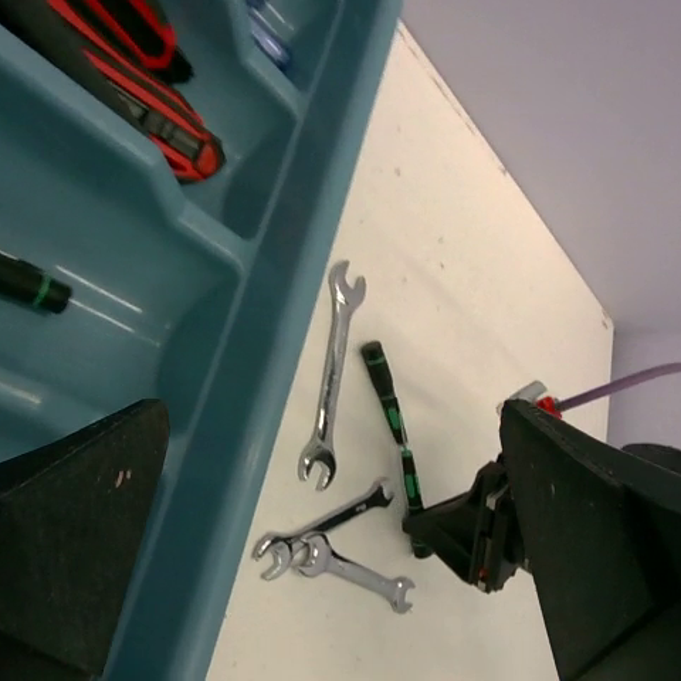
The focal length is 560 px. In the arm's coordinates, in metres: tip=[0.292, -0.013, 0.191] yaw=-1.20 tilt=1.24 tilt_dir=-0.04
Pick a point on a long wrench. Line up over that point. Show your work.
Long wrench: at (283, 546)
Spot straight below the gripper: (50, 423)
Gap right in the image: about 0.160 m
Gap up in the image: about -0.082 m
Image right, in the arm's axes = (cos(yaw), sin(yaw)) = (cos(-1.20), sin(-1.20)) = (0.362, -0.932)
Image up, in the arm's axes = (-sin(yaw), cos(yaw)) = (0.932, 0.362)
Move = gap right * image right + gap up * image up = 0.160 * (0.362, -0.932) + (-0.082) * (0.932, 0.362) = (-0.019, -0.179) m
Target = tip + move = (0.292, -0.013) + (-0.019, -0.179) = (0.273, -0.192) m
Length of the move = sqrt((-0.019)^2 + (-0.179)^2) = 0.180 m
Lined up to begin with (within 0.02 m)? 0.180 >= 0.02, so no
